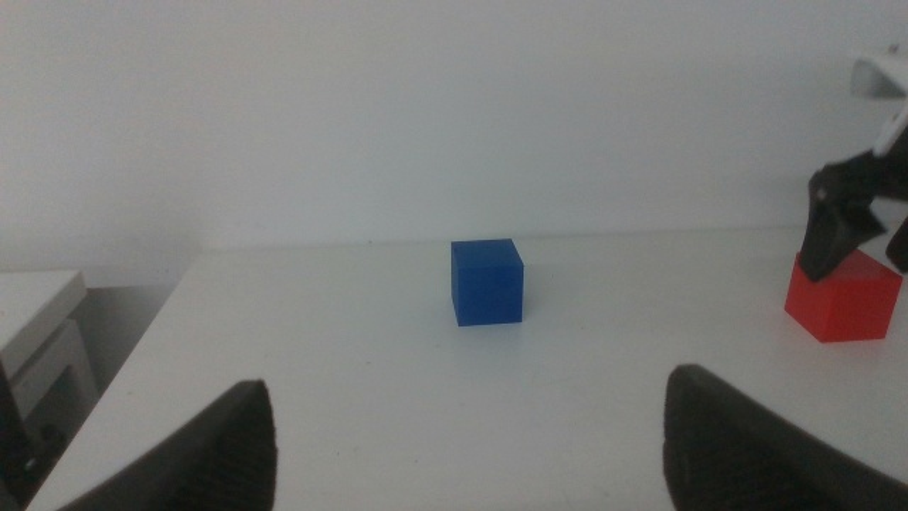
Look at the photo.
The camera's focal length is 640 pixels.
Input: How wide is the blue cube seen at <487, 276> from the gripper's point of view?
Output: Roughly 0.054 metres.
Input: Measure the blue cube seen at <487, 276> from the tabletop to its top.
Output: Roughly 0.054 metres.
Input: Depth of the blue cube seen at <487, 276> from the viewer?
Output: Roughly 0.484 metres.
